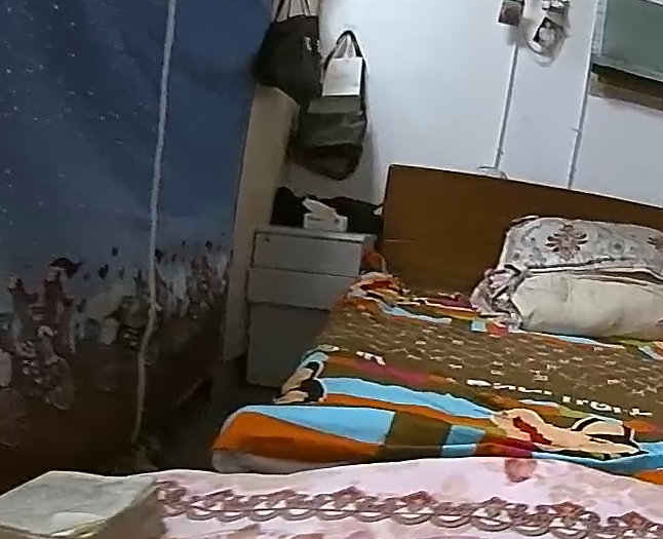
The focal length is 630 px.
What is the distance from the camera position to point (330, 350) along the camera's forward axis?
1238mm

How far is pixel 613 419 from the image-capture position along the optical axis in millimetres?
1044

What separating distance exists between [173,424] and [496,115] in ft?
6.091

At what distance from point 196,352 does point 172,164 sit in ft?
1.754

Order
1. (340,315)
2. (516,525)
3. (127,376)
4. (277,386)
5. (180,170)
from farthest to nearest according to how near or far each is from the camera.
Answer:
1. (277,386)
2. (340,315)
3. (180,170)
4. (127,376)
5. (516,525)

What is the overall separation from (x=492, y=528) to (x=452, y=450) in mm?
380

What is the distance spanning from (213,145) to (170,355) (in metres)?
0.558

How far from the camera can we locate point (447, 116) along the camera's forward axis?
8.737 feet

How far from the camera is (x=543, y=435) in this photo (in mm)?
920

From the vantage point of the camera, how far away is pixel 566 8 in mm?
2550

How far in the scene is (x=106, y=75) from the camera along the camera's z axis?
3.473 ft

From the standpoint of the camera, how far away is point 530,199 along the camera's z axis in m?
2.535

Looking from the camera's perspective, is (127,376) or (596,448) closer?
(596,448)

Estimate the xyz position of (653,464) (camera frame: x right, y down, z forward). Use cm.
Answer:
(42.5, 25.4, 73.3)

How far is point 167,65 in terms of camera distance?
1.300 m

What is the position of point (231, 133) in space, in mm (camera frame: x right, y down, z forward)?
(-300, -394, 1798)

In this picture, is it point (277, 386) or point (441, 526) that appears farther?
point (277, 386)

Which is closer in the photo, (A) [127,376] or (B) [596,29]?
(A) [127,376]

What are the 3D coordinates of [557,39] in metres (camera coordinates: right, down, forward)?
(0.928, -1.061, 2.566)

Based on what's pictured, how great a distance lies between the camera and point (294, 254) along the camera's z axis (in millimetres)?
2322

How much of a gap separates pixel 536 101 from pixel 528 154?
246mm

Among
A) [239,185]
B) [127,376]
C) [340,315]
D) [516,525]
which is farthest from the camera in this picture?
[239,185]

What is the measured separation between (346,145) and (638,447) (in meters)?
1.978
